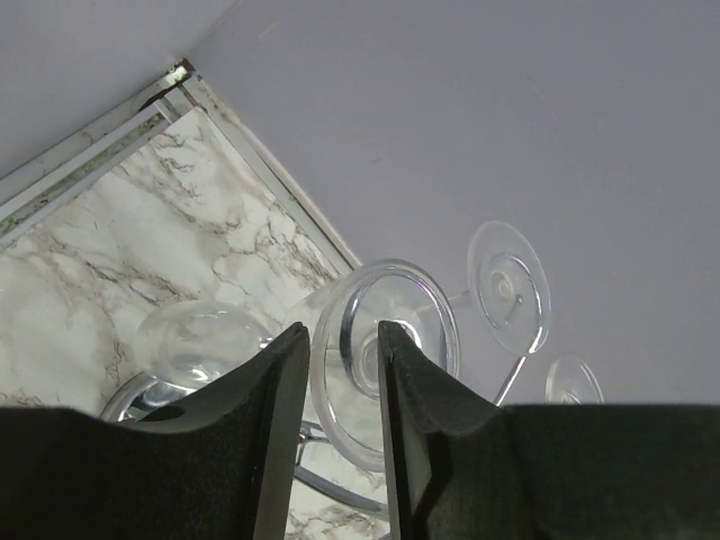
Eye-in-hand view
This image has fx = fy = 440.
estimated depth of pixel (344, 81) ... 44.8 centimeters
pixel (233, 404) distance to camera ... 7.9 centimeters
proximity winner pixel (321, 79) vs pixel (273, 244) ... pixel (321, 79)
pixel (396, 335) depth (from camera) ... 12.6 centimeters
